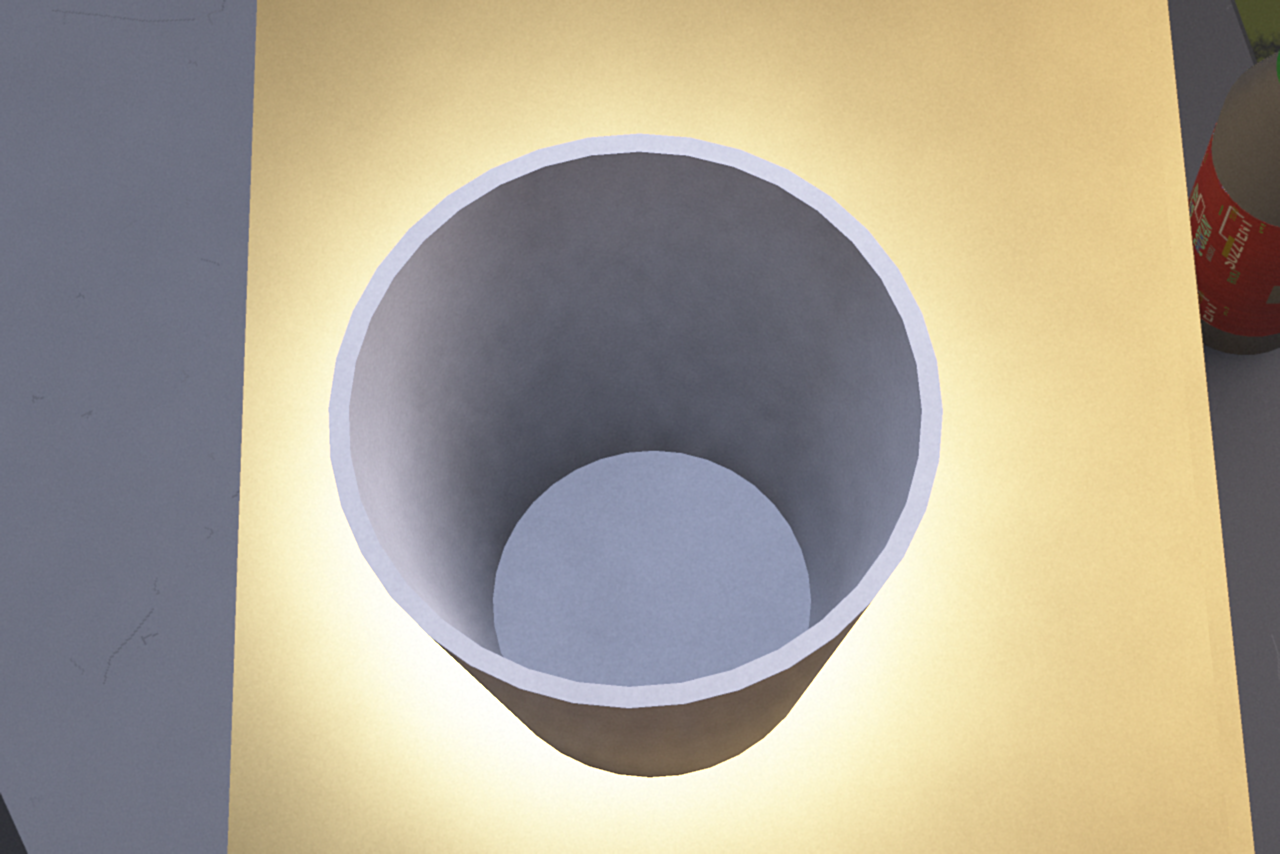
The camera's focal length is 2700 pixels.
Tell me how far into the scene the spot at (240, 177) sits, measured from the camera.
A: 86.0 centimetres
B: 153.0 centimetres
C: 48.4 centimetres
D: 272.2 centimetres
A: 86.0 centimetres
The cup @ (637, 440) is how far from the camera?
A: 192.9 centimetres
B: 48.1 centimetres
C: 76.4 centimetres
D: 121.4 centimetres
B: 48.1 centimetres
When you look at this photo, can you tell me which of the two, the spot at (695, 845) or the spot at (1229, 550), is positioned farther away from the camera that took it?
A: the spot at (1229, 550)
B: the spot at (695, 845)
A: the spot at (1229, 550)
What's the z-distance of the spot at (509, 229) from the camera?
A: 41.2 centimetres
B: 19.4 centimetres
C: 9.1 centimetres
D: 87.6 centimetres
A: 41.2 centimetres
